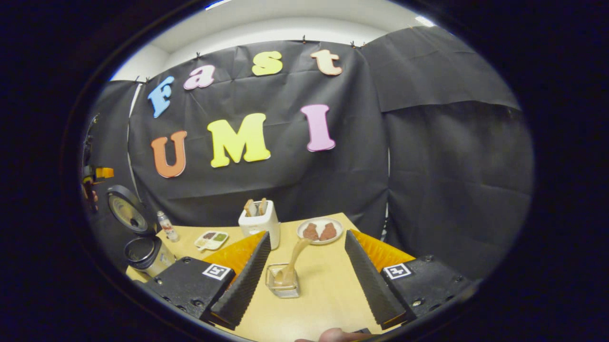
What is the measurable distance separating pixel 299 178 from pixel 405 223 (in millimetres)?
770

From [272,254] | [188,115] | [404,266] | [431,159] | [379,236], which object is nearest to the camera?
[404,266]

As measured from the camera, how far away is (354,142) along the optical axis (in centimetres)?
91.0

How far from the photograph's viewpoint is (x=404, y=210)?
0.819 m

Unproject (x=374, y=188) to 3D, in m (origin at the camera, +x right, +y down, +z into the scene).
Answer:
(0.460, 0.112, 0.952)

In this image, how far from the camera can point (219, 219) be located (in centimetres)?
81.6

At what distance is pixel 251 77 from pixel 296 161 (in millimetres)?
718

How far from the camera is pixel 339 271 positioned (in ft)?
1.230

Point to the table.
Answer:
[323, 294]

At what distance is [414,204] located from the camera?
74.1cm

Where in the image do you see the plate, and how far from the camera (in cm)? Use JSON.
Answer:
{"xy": [320, 230], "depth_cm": 63.0}

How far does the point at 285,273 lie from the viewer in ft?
0.993

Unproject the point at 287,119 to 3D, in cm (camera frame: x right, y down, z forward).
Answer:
(-11.0, -36.6, 85.0)

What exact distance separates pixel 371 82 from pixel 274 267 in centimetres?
129.7

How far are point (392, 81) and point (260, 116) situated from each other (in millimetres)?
917

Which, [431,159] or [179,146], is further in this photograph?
[179,146]

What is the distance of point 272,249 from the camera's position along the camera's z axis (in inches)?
20.76

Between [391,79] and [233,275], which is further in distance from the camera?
[391,79]

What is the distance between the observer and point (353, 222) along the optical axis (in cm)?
99.4
